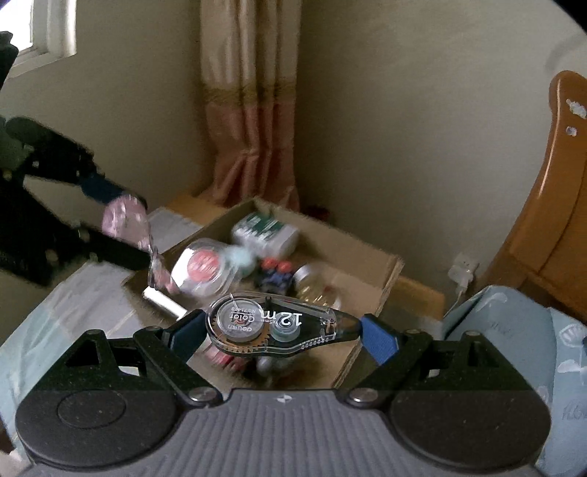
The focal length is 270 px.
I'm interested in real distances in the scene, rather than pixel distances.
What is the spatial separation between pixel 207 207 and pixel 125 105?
338mm

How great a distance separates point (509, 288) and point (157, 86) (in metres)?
1.03

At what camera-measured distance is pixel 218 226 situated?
388mm

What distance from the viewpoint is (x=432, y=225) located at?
2.644 ft

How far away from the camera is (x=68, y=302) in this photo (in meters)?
0.32

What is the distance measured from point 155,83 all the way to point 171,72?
51 mm

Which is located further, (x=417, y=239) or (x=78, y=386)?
(x=417, y=239)

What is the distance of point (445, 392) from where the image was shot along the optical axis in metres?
0.05

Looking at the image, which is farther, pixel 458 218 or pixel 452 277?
pixel 452 277

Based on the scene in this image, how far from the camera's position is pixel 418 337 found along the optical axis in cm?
8.8

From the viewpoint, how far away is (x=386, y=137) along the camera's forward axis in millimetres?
746

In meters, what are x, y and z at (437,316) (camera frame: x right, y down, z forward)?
(0.234, 0.099, 0.362)

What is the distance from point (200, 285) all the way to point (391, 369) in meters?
0.27

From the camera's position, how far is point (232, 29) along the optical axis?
44.6 centimetres

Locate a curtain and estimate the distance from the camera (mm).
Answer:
[253,109], 600 mm

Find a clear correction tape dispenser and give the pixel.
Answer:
(275, 324)

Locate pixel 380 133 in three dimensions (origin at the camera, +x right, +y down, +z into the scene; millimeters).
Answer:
(297, -362, 749)

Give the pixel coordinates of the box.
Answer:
[388,278]

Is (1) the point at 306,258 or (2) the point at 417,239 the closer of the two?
(1) the point at 306,258

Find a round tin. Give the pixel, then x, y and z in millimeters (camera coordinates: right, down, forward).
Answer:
(206,265), at (-94, 17, 319)

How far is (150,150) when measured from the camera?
2.021 ft
